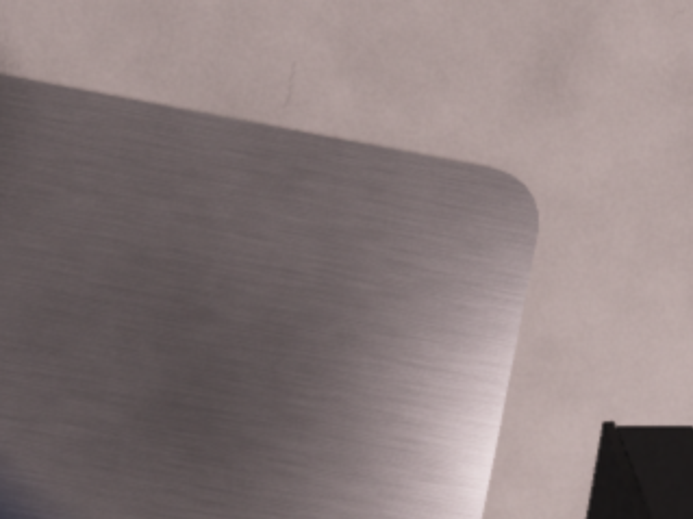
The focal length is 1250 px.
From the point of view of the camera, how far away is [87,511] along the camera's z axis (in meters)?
0.292

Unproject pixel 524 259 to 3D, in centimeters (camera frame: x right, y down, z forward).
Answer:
(4.2, 0.0, 29.8)

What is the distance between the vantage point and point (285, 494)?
0.967 ft

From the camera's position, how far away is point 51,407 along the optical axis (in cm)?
29.1

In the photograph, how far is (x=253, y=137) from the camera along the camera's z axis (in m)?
0.294

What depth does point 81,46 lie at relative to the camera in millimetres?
294

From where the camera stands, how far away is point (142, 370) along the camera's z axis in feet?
0.959

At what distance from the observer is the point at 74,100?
0.291m

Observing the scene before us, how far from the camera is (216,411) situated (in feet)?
0.963

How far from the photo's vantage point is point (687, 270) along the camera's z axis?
30.3cm

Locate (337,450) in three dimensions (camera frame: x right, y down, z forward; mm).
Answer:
(-2, 45, 295)
